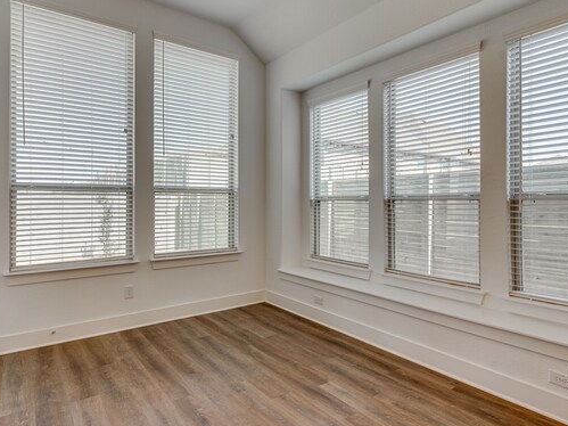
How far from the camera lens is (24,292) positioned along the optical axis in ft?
10.4

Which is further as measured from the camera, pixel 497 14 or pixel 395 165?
pixel 395 165

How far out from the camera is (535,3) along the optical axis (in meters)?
2.58

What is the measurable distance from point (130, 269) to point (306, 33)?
307 cm

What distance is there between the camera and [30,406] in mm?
2326

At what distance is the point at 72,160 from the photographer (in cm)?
335

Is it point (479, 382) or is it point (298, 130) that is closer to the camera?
point (479, 382)

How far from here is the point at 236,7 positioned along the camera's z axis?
3.94m

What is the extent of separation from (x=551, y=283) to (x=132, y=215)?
3542 mm

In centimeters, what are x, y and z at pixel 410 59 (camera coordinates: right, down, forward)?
(112, -136, 333)

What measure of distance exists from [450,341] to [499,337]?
1.18 feet

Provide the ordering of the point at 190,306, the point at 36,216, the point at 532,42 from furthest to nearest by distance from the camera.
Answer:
the point at 190,306 > the point at 36,216 > the point at 532,42

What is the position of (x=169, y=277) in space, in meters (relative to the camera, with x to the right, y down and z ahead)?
(-1.26, 0.70, 3.99)

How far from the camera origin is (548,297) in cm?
258

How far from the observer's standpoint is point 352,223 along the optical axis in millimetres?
4000

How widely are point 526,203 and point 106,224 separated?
11.6ft

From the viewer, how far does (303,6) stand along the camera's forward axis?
3.62m

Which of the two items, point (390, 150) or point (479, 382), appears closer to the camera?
point (479, 382)

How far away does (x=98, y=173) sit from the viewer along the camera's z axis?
3.49 meters

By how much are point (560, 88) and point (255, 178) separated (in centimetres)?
307

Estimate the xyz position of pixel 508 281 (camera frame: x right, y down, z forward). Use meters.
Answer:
(1.58, 0.49, 2.73)

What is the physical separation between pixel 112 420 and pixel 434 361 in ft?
7.61

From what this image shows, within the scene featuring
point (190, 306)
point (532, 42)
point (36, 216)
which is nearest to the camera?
point (532, 42)
